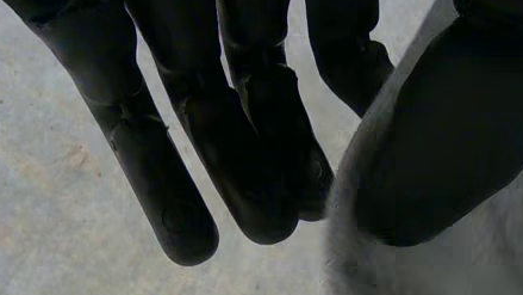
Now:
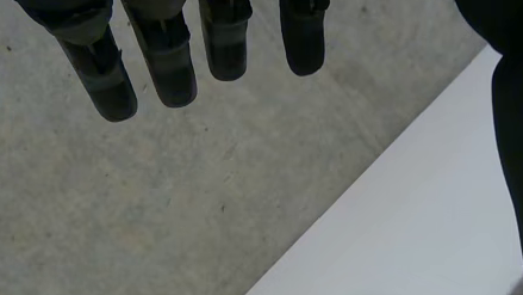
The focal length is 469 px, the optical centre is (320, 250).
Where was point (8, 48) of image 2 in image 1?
[99, 174]
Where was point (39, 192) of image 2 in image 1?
[117, 281]
